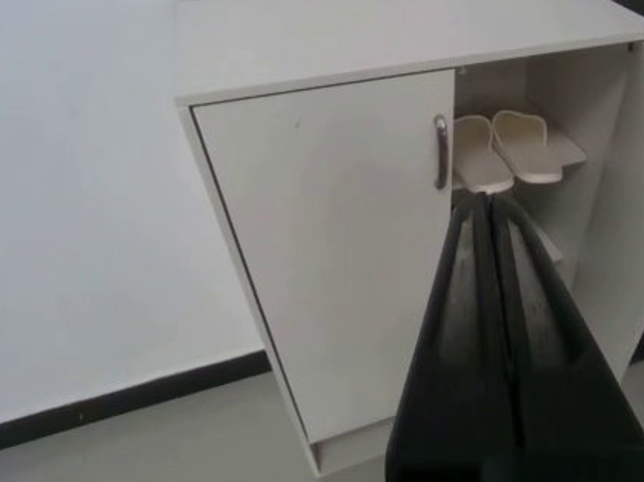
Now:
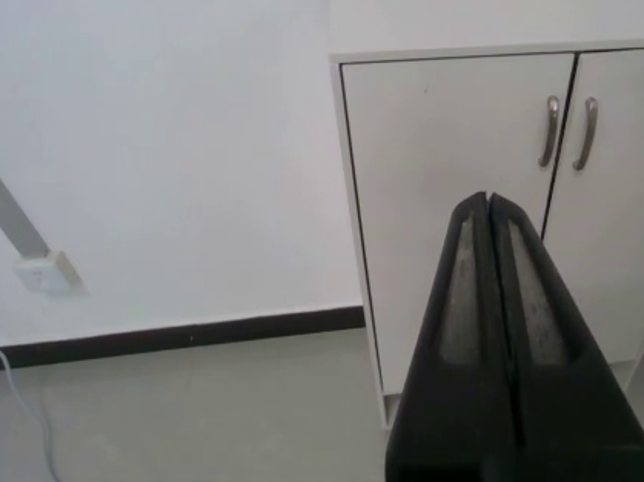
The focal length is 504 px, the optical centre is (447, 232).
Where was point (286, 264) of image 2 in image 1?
[184, 316]
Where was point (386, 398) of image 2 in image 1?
[314, 446]
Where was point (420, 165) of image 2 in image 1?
[305, 204]
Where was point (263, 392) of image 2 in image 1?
[176, 460]
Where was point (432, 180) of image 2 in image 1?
[322, 218]
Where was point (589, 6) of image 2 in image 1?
[466, 16]
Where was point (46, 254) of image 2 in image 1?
out of view
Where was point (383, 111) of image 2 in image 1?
[251, 152]
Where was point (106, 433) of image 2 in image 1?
out of view
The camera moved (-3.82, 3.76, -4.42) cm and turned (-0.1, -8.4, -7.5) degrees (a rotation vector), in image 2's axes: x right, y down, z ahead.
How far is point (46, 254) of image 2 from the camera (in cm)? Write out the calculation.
Same point in image 1: out of view, so can't triangulate
Depth: about 102.1 cm
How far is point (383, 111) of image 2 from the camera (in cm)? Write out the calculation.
Same point in image 1: (251, 152)
Lens distortion: small
With the camera's turn undone = (251, 152) rotated by (0.1, 8.4, 7.5) degrees = (343, 135)
Disparity in x = 343 - 383 = -40 px
Pixels from centre = 343 - 447 = -104 px
Depth = (focal length * move right - pixels from centre * move ahead) / disparity = (504 * (-3.82) - (-104) * (-4.42)) / (-40) = (-1925.28 - 459.68) / (-40) = -2384.96 / (-40) = 59.6 cm
